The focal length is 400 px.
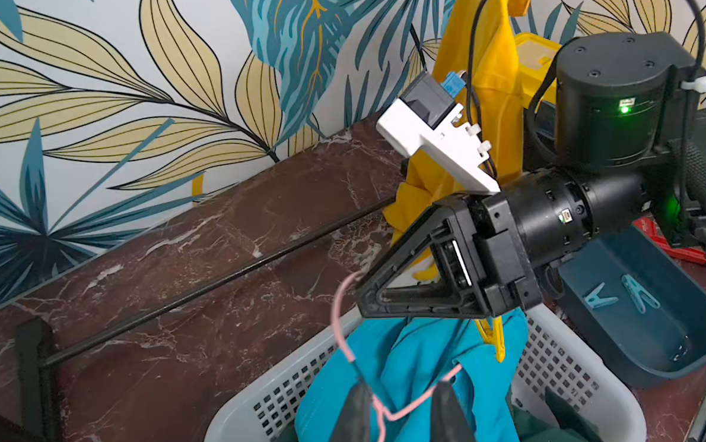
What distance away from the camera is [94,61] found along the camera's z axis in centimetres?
53.0

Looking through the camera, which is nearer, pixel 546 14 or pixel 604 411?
pixel 604 411

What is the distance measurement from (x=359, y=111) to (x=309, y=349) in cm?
56.8

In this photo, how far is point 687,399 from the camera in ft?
1.559

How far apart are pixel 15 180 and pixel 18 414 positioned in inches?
10.18

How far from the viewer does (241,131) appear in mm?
722

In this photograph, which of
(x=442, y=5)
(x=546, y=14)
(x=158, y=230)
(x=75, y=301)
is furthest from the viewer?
(x=442, y=5)

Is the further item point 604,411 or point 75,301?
point 75,301

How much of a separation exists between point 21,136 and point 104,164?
9.7 centimetres

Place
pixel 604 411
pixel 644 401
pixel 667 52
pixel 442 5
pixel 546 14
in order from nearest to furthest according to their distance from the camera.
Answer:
pixel 667 52
pixel 604 411
pixel 644 401
pixel 546 14
pixel 442 5

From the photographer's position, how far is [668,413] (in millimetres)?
468

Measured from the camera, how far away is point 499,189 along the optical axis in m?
0.256

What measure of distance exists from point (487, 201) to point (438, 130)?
0.051 metres

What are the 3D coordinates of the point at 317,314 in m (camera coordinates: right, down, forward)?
(-0.044, 0.117, 0.578)

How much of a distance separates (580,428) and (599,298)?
238 millimetres

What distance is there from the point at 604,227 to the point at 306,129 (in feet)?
2.133

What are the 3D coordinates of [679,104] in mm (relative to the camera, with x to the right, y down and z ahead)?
(182, -60, 196)

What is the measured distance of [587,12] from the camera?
678mm

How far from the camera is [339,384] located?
38.3 cm

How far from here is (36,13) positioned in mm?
471

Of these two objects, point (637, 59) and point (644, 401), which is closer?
point (637, 59)

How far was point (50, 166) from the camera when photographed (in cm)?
57.2

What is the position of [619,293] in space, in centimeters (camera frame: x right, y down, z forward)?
(39.5, 10.0, 56.0)
